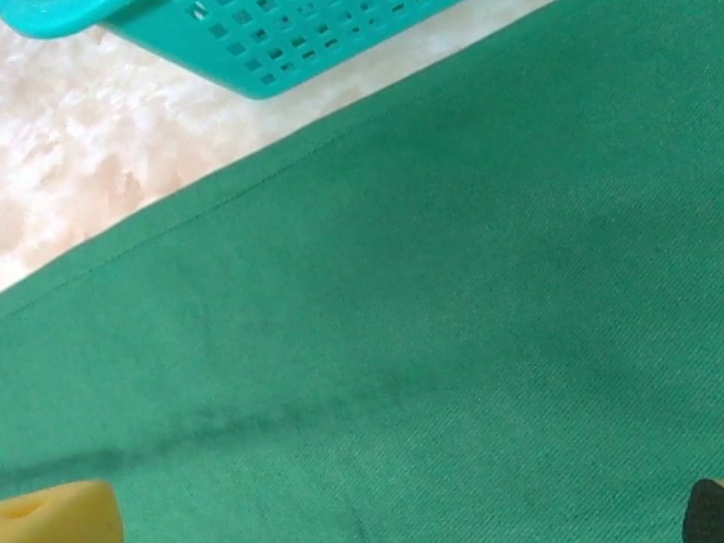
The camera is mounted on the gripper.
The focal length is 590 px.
further back: pixel (72, 217) or pixel (292, 277):
pixel (72, 217)
pixel (138, 384) depth estimate:
0.264 m
pixel (436, 491) z distance from camera:
0.203 m
pixel (539, 113) camera distance:
0.232 m
